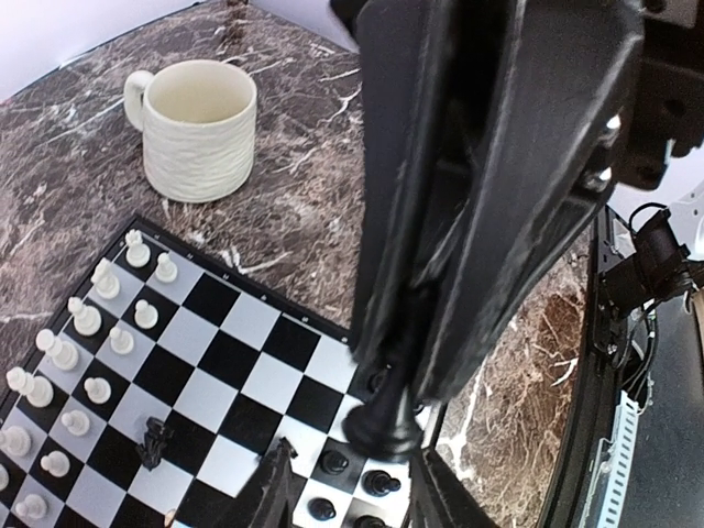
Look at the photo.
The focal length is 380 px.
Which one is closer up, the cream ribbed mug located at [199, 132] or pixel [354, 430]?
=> pixel [354, 430]
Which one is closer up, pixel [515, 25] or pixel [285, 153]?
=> pixel [515, 25]
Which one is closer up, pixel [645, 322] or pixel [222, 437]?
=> pixel [222, 437]
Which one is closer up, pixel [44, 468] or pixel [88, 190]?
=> pixel [44, 468]
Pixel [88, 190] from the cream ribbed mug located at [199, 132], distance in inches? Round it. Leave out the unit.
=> 5
